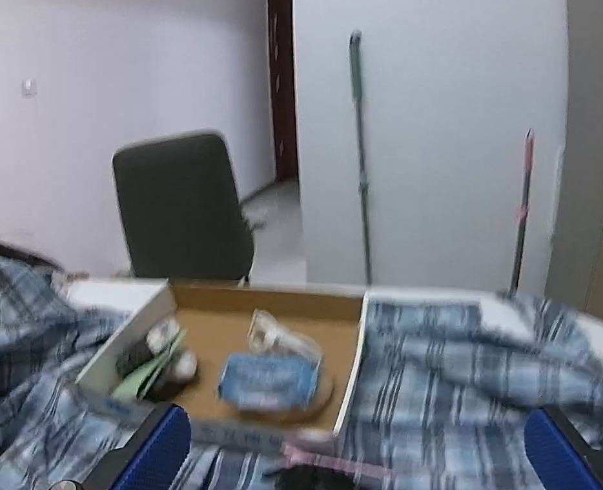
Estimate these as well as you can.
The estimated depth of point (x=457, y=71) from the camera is 117.7 cm.
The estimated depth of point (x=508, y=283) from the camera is 136.6 cm.
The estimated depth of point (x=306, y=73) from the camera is 135.2 cm.
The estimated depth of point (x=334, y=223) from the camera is 152.3 cm.
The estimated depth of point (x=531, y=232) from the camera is 127.3 cm.
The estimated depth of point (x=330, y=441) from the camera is 24.2 cm.
